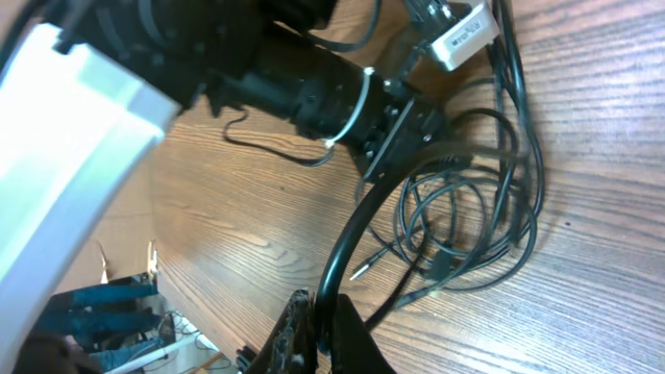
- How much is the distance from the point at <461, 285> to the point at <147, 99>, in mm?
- 287mm
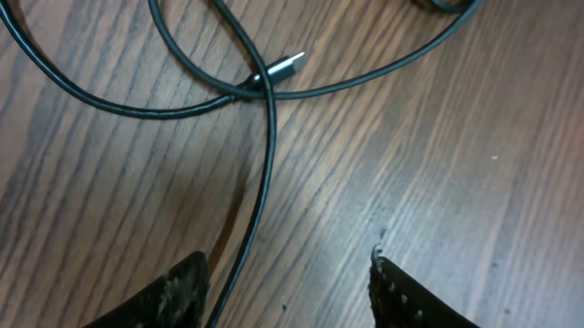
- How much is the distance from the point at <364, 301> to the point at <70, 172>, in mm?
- 172mm
